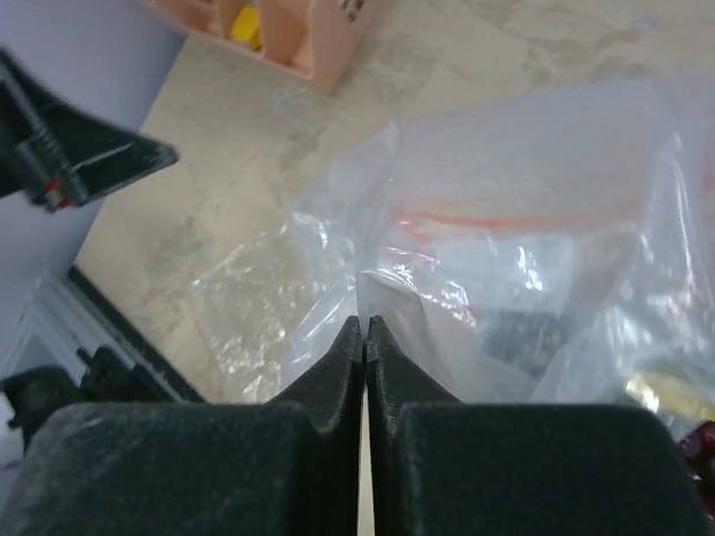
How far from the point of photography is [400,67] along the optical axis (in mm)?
496

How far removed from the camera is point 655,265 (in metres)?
0.323

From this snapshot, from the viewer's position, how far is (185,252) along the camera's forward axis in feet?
1.970

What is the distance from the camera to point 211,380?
1.797 feet

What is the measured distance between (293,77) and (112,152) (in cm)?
26.8

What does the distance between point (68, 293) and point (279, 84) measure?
0.457 m

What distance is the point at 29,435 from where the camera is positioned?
449mm

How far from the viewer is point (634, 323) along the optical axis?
310 millimetres

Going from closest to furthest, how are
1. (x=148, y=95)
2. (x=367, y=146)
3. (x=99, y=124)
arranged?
1. (x=99, y=124)
2. (x=367, y=146)
3. (x=148, y=95)

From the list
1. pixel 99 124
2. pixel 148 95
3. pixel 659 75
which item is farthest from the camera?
pixel 148 95

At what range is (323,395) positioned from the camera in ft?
0.267

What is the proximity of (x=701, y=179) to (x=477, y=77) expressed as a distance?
0.222 metres

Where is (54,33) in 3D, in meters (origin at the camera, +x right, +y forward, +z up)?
(-0.385, 0.581, 0.298)

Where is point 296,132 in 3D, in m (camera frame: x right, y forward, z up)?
(-0.074, 0.546, 0.163)

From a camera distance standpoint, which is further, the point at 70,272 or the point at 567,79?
the point at 70,272

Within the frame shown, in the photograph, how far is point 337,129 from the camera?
1.707 ft

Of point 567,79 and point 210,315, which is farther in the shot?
point 210,315

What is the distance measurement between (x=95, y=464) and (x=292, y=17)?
1.937ft

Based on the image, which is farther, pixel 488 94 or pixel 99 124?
pixel 488 94

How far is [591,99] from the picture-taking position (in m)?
0.403

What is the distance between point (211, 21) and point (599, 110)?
51.1 centimetres

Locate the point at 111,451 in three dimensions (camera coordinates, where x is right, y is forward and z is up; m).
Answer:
(-0.018, 0.032, -0.013)

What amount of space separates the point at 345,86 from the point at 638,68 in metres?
0.297
